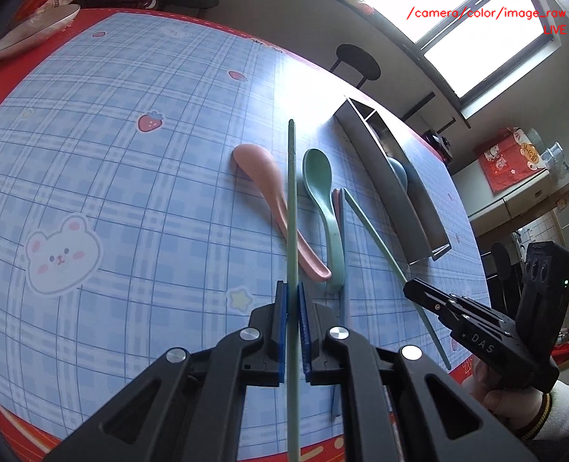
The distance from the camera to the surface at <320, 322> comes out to 85 millimetres.
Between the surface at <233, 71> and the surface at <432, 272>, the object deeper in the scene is the surface at <432, 272>.
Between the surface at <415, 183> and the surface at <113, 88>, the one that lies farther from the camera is the surface at <415, 183>.
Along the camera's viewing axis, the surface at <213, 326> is 141 millimetres out.
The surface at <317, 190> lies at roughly 230 millimetres from the camera.
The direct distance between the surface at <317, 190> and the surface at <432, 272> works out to 241 millimetres.
